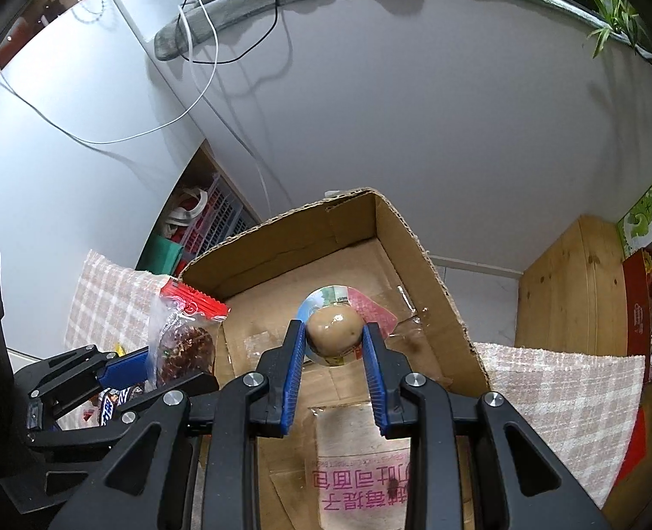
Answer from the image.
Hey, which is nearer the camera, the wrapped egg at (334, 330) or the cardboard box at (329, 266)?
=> The wrapped egg
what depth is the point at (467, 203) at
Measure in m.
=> 0.556 m
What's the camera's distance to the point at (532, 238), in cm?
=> 57.2 cm
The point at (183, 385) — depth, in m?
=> 0.098 m
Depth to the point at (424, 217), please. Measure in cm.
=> 66.4 cm
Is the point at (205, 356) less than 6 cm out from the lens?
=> No
